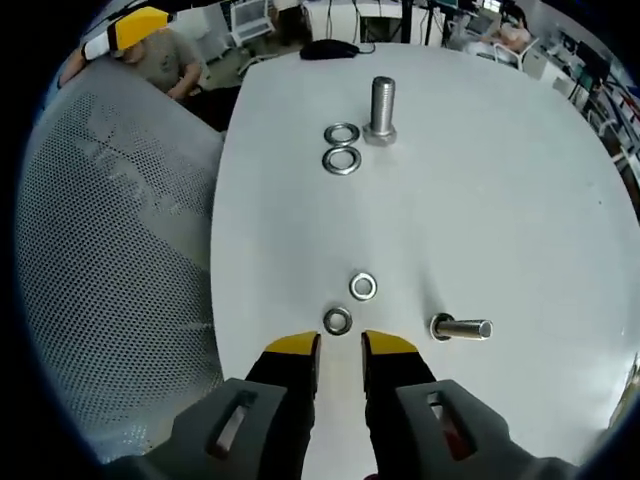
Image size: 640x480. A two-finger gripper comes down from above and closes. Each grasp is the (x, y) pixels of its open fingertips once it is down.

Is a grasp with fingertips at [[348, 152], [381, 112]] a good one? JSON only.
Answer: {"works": false, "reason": "finger_hits_object"}

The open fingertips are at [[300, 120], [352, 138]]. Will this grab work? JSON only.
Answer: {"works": false, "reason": "misses"}

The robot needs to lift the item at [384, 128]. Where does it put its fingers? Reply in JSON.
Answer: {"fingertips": [[355, 106], [408, 112]]}

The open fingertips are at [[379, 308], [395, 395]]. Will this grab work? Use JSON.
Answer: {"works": false, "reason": "misses"}

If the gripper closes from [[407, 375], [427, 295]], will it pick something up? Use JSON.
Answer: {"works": false, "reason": "misses"}

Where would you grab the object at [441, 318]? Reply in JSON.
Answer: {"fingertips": [[449, 375], [462, 282]]}

